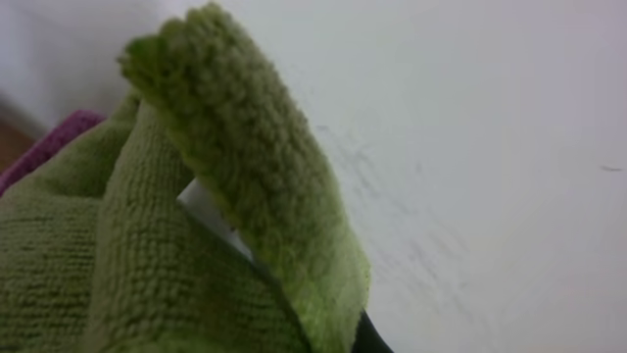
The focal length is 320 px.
What's farther from the viewpoint: the surface at (x=388, y=154) or the surface at (x=528, y=277)?
Options: the surface at (x=388, y=154) | the surface at (x=528, y=277)
the surface at (x=528, y=277)
What's farther from the viewpoint: the surface at (x=477, y=69) or the surface at (x=371, y=226)?
Options: the surface at (x=371, y=226) | the surface at (x=477, y=69)
the surface at (x=371, y=226)
What's the depth to the surface at (x=392, y=76)?
Options: 60.4 centimeters | 18.8 centimeters | 33.7 centimeters
18.8 centimeters
Can you tell how far the surface at (x=535, y=84) is from the camera?
Options: 17.7 centimeters | 11.0 centimeters
17.7 centimeters
The surface at (x=419, y=123) is how far from the camera?
Options: 31.2 centimeters | 47.0 centimeters | 20.7 centimeters
20.7 centimeters
